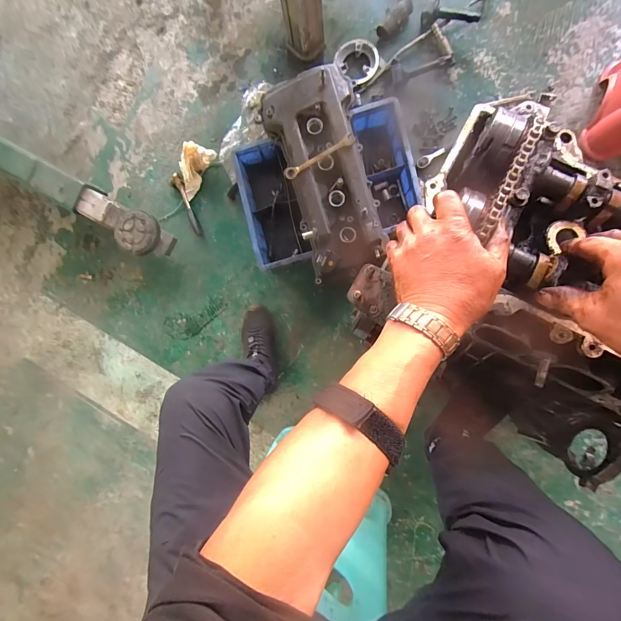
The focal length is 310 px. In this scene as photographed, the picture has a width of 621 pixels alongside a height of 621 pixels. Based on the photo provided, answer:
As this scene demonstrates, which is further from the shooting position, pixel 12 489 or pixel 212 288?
pixel 12 489

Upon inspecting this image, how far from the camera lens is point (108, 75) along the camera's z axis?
94.5 cm

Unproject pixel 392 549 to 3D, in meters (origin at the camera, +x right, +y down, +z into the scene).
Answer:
(0.234, 0.682, 0.886)

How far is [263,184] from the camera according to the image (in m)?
0.965

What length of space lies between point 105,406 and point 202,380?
70.4 centimetres

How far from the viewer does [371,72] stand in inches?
32.34

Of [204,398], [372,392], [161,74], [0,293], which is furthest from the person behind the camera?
[0,293]

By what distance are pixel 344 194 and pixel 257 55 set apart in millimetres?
539

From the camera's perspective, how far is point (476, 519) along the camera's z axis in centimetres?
28.5

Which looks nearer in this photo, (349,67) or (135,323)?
(349,67)

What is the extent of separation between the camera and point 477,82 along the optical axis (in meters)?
0.803

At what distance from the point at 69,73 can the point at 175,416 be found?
117.3 centimetres

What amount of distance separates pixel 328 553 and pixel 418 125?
3.075 feet

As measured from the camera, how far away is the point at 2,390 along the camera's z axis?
1.015m

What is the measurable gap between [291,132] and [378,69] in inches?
13.24

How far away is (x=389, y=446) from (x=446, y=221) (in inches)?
7.45

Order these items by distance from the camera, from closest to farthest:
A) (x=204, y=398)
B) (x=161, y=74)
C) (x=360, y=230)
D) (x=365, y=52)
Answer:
1. (x=204, y=398)
2. (x=360, y=230)
3. (x=365, y=52)
4. (x=161, y=74)

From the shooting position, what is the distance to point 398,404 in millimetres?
223

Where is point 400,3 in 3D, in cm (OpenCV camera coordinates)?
(23.1, -78.6, 79.7)

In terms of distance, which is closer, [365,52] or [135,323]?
[365,52]

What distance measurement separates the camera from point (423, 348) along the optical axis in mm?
240

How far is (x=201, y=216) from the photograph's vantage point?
2.988 ft

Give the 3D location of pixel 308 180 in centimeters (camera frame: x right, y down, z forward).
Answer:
(-0.4, -29.7, 70.9)
